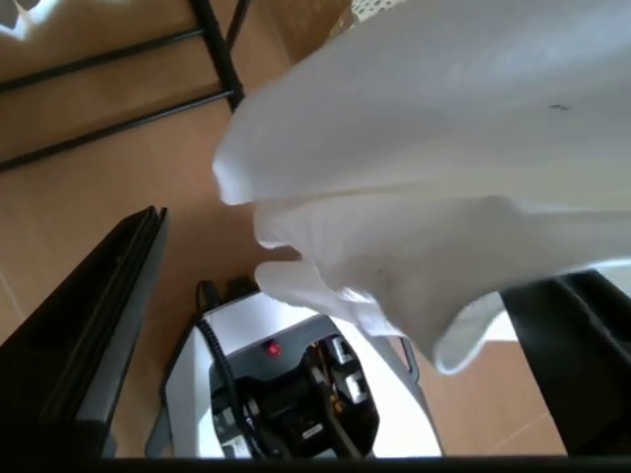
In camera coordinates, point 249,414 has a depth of 87 centimetres.
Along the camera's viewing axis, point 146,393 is 105 centimetres out.
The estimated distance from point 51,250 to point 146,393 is 42 centimetres.
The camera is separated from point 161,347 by 106 centimetres.
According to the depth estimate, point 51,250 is 97 centimetres from the camera.
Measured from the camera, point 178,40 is 106 centimetres away.
